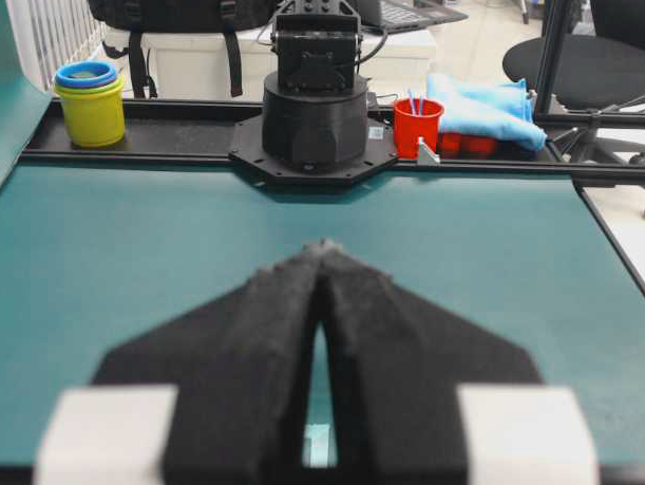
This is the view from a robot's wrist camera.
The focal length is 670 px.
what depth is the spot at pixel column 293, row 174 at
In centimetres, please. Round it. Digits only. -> 70
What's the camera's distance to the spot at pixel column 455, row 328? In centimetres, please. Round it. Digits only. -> 8
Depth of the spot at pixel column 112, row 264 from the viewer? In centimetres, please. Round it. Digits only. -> 58
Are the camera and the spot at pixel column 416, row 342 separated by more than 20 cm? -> no
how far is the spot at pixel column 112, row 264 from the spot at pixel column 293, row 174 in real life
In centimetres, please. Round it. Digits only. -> 22
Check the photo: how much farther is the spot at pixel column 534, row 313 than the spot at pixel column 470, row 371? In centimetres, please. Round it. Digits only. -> 50
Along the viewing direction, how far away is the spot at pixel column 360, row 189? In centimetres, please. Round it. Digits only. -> 72
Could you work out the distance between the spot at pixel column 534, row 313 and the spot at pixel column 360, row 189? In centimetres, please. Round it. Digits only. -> 24
